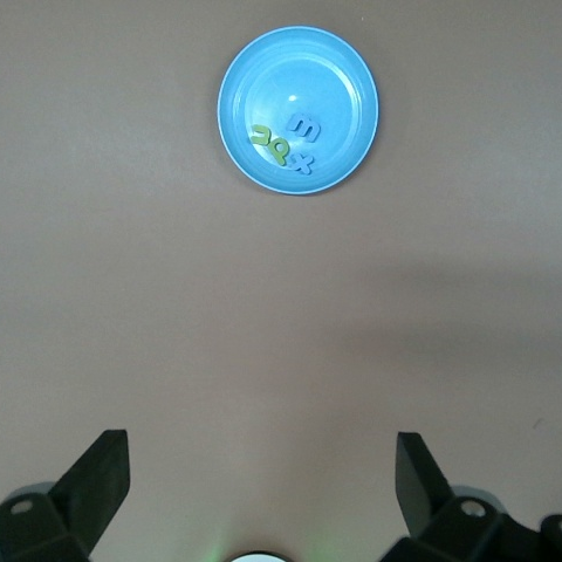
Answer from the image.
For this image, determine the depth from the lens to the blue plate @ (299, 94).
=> 57.3 cm.
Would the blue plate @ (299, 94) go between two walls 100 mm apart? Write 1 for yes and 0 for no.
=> 0
